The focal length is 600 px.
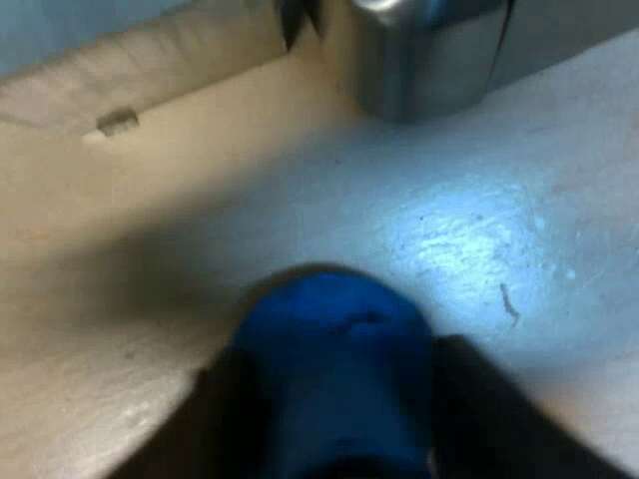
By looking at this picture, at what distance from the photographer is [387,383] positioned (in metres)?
0.109

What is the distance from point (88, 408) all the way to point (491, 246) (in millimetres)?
100

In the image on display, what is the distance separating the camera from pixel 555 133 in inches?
5.41

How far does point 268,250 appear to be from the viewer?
0.454 ft

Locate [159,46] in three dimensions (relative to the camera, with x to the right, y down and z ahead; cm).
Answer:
(-2.6, -3.3, 9.6)

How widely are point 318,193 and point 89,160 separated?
51mm

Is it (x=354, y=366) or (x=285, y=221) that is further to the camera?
(x=285, y=221)

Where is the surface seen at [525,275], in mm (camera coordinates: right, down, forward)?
(46, 5, 141)

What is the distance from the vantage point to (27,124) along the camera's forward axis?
0.110 meters

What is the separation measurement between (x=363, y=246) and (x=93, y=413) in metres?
0.073

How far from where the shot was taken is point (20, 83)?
8.8cm

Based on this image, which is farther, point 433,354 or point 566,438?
point 433,354

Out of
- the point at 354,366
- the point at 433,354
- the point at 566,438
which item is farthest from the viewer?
the point at 433,354

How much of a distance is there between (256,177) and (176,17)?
0.172 feet

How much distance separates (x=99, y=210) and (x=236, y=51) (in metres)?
0.049

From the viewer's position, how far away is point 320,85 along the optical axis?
135 mm

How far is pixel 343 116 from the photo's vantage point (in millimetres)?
136

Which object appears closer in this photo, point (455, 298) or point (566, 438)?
point (566, 438)

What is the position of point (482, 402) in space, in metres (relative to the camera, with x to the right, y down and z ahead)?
(0.025, 0.024, 0.099)

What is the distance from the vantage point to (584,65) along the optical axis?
136 millimetres

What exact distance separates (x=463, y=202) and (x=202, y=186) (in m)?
0.059

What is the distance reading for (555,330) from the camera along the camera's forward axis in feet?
0.466

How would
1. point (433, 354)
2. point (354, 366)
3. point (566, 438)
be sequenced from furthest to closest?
point (433, 354), point (354, 366), point (566, 438)
